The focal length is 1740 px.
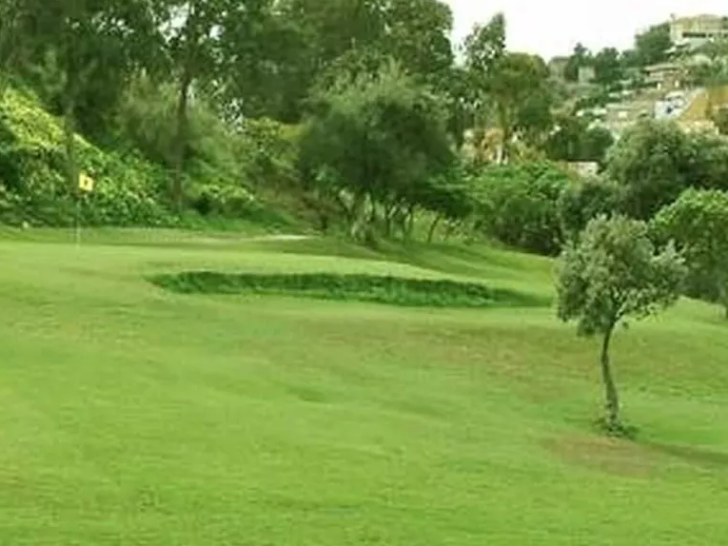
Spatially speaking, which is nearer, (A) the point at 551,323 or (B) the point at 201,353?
(B) the point at 201,353

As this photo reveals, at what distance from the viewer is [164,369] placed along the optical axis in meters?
24.2

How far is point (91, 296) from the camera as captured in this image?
29.8 m

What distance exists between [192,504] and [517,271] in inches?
1594

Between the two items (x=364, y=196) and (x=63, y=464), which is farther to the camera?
(x=364, y=196)

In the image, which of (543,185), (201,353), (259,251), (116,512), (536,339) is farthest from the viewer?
(543,185)

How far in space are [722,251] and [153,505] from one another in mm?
31129

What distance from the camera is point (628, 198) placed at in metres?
62.3

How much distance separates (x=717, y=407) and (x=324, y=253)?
19.3 m

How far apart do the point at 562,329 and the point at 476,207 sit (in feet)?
117

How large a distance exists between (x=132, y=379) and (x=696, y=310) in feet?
83.8

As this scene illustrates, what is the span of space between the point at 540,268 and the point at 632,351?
26162 mm

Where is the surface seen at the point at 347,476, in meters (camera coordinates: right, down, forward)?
(-0.18, 2.16, 18.72)

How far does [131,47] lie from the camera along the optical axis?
5279 cm

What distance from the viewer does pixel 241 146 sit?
70550mm

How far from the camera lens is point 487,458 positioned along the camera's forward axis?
70.2 ft

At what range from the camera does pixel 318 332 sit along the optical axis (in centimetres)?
3017

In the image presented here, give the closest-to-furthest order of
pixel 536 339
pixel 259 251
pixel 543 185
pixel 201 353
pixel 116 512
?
pixel 116 512 → pixel 201 353 → pixel 536 339 → pixel 259 251 → pixel 543 185

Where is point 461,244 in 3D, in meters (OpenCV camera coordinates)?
(3.76, -1.10, 68.18)

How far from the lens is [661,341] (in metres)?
34.7

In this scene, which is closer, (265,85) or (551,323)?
(551,323)

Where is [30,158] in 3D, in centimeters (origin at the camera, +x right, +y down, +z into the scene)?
(-1009, -347, 5223)

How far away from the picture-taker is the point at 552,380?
1159 inches
